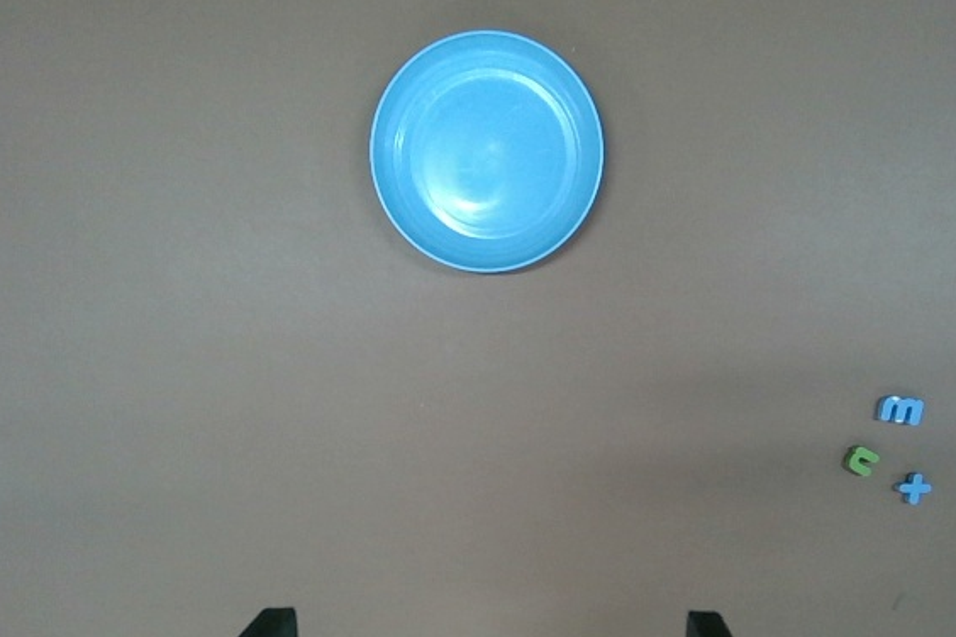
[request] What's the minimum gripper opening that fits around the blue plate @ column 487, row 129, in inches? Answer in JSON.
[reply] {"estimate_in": 7.9}
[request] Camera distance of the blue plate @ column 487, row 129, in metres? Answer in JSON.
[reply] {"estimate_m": 0.577}
